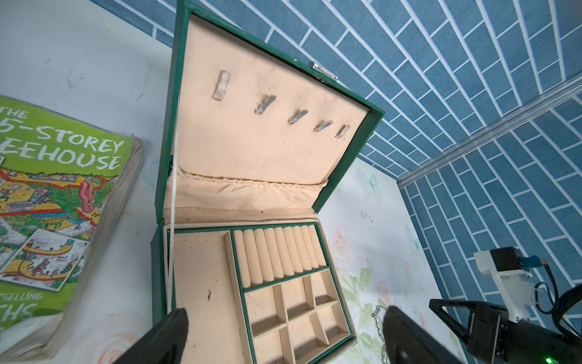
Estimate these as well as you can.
Q1. If the gripper closed right now aiming at the green paperback book, on which side of the green paperback book, from the camera's view, would the gripper close, left or right?
A1. right

Q2. To drag the green paperback book away from the lid, should I pull it rightward in the picture?
A2. no

